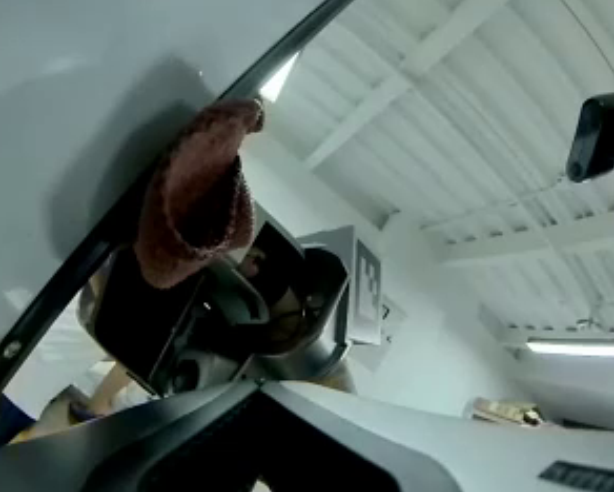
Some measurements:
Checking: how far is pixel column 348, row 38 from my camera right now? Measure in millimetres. ~1682 millimetres.
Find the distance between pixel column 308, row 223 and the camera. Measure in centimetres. ~270.0 centimetres.
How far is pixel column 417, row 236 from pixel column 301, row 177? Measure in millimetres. ~1198 millimetres.
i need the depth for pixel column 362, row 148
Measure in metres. ~2.481 metres.
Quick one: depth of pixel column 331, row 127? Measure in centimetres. ~247.3 centimetres.
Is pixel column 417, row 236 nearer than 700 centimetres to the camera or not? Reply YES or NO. YES.
